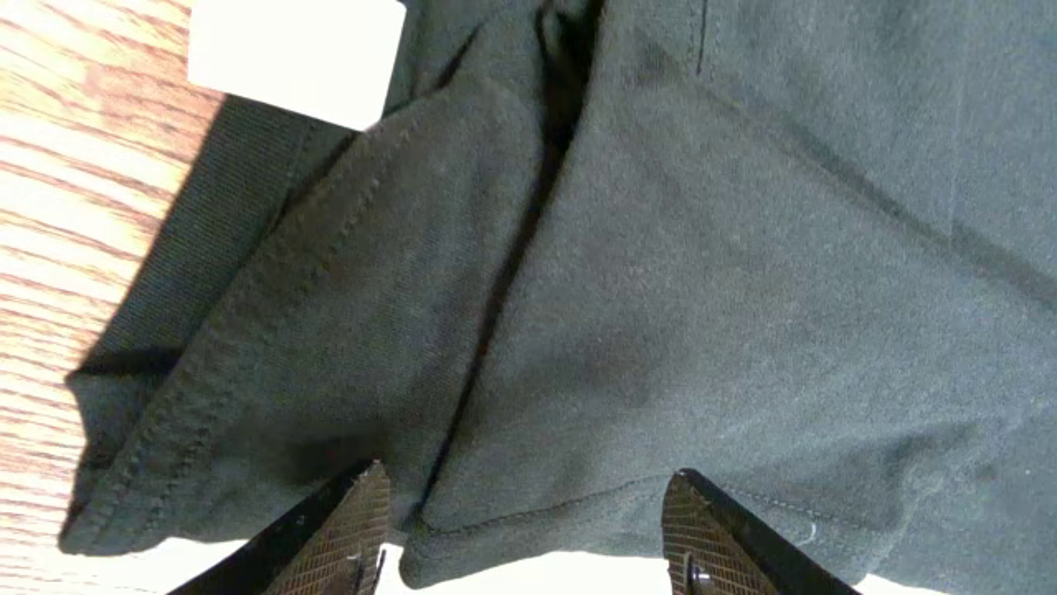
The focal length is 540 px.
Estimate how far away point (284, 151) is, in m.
0.114
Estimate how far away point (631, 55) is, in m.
0.119
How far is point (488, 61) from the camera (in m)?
0.116
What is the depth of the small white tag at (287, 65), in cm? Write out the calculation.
True span ≈ 3.8 cm
Edges: (189, 65), (393, 65)
Apparent span = 393 - 189 = 204 px
Depth = focal length * true span / apparent span = 540 * 3.8 / 204 = 10.1 cm
